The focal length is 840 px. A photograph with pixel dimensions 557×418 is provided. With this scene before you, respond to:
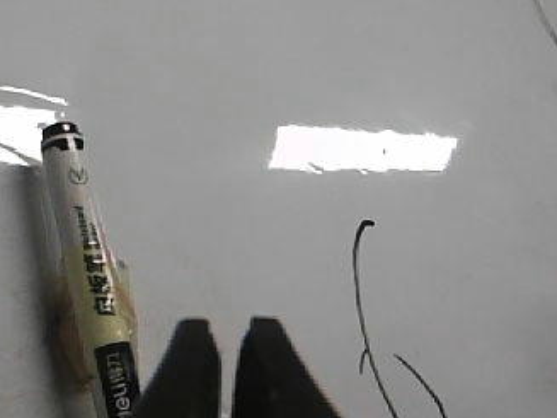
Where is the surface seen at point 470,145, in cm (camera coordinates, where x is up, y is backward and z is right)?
(3.7, -50.1, 11.3)

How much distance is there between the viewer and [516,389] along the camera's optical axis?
1.406ft

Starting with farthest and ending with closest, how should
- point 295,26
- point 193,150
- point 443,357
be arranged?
point 295,26, point 443,357, point 193,150

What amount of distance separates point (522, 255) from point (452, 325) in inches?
3.59

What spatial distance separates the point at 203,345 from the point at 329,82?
0.342 m

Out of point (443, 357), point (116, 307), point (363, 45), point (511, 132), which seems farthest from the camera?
point (511, 132)

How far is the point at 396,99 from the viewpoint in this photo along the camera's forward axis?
466 millimetres

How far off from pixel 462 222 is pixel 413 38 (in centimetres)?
12.8

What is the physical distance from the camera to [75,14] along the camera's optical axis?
34.6 centimetres

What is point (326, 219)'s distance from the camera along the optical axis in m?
0.384

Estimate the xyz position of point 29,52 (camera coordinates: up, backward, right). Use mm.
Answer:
(61, -322, -98)

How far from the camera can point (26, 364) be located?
0.896 ft

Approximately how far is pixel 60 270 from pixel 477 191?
26.6 centimetres

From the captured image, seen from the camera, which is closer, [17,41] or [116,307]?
[116,307]

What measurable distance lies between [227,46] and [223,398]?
1.055 ft

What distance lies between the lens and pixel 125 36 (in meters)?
0.359

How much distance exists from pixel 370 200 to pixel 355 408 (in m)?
0.105

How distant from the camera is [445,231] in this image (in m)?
0.441

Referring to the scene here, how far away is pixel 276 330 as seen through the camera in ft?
0.355

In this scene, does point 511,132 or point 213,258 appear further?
point 511,132

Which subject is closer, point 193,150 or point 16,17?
point 16,17

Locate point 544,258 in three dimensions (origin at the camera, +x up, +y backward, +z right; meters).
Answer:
(-0.027, -0.497, 0.152)

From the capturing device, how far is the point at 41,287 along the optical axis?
0.942ft
